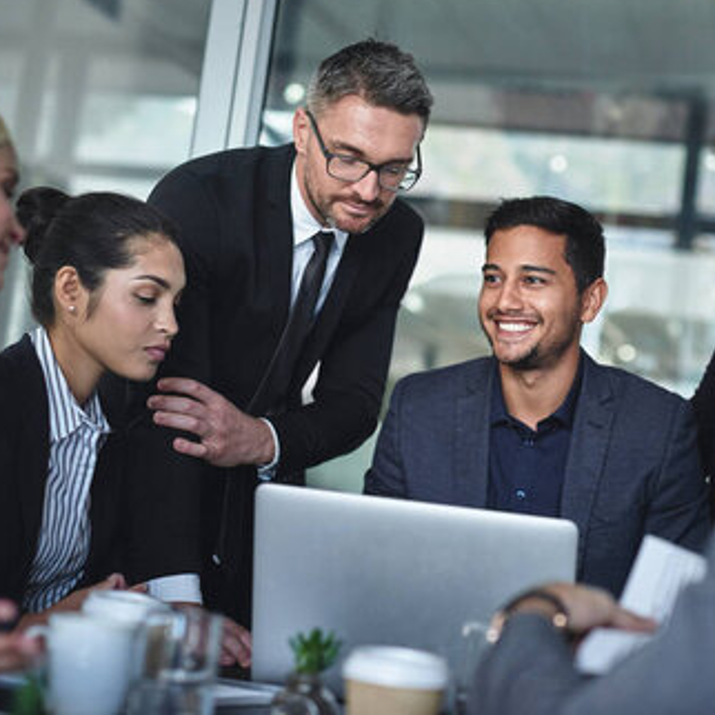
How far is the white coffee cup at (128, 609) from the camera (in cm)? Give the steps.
Endpoints: (87, 597), (162, 611)
Real span: about 9.7 cm
Apparent span = sqrt((162 - 87)^2 + (611 - 597)^2) = 76 px
Focal length: about 1210 px
Distance from the camera = focal length * real span / apparent span = 1210 * 9.7 / 76 = 154.4 cm
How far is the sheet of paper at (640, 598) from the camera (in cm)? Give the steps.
Endpoints: (674, 544), (595, 675)
Real span: about 18.6 cm
Apparent span = sqrt((674 - 595)^2 + (675 - 544)^2) = 153 px
Distance from the camera = focal length * real span / apparent span = 1210 * 18.6 / 153 = 147.1 cm
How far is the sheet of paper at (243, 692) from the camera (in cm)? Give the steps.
Endpoints: (215, 689), (280, 689)
Real span: about 8.9 cm
Apparent span = 280 - 215 = 65 px
Distance from the camera = focal length * real span / apparent span = 1210 * 8.9 / 65 = 165.7 cm
